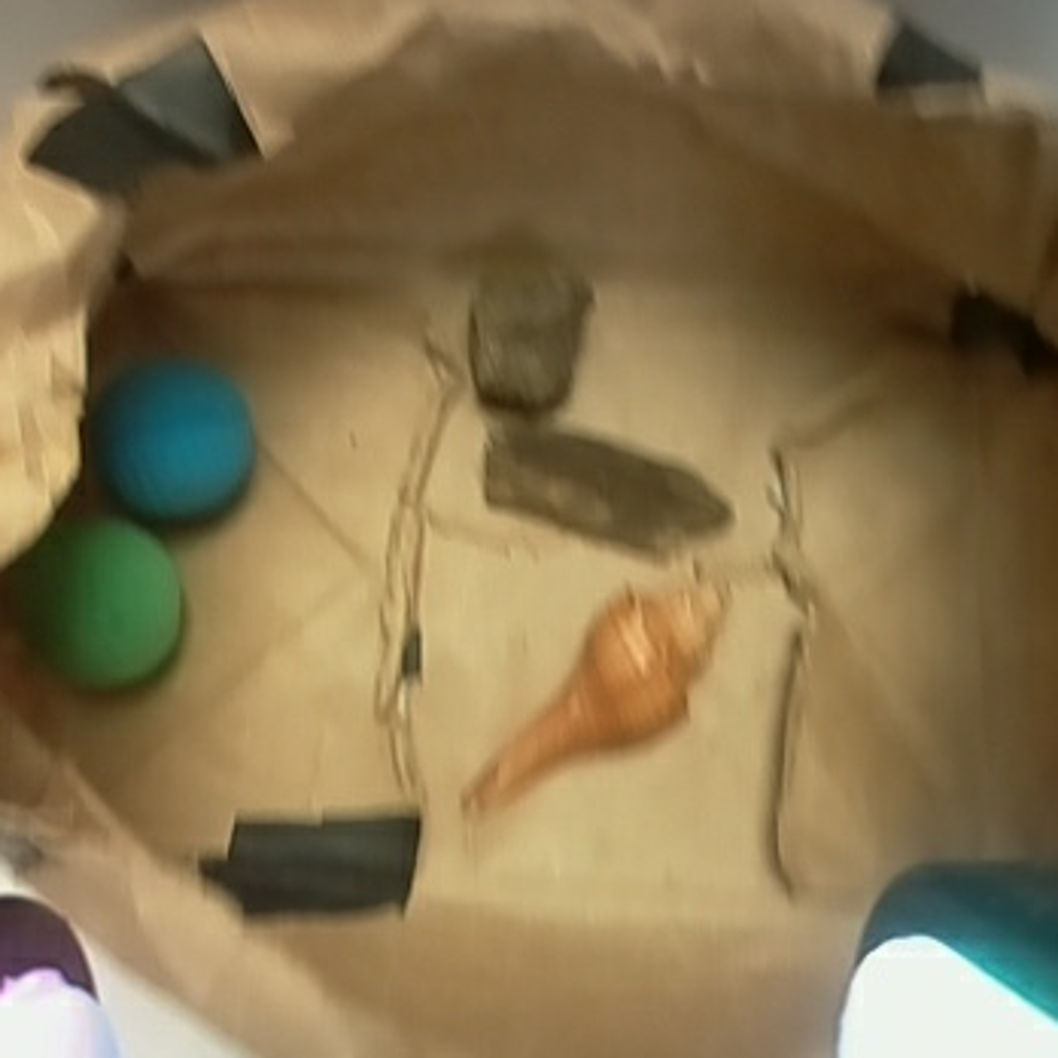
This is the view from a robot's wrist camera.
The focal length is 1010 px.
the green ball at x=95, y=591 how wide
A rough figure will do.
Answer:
About 0.04 m.
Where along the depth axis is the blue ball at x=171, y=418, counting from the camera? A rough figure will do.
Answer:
Looks like 0.25 m.
